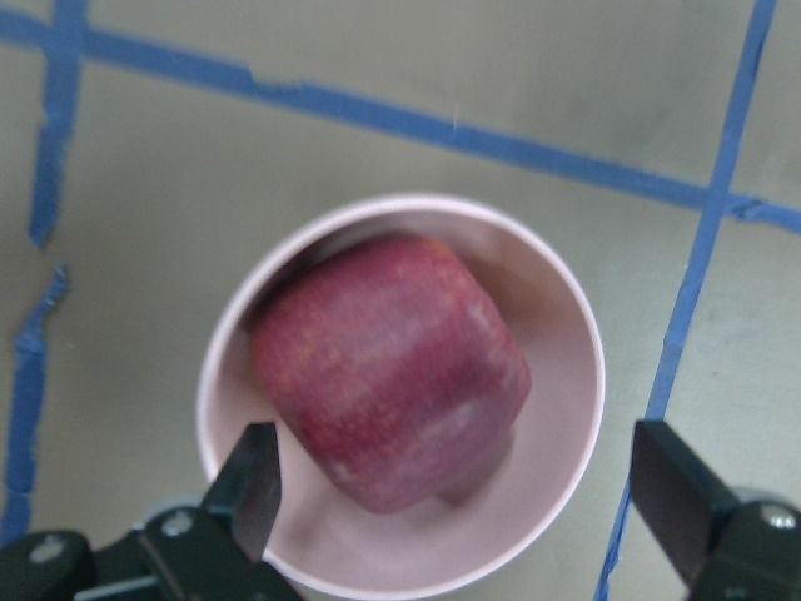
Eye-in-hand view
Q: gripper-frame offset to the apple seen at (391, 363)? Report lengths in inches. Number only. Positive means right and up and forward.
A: -0.6, +0.9, -0.2
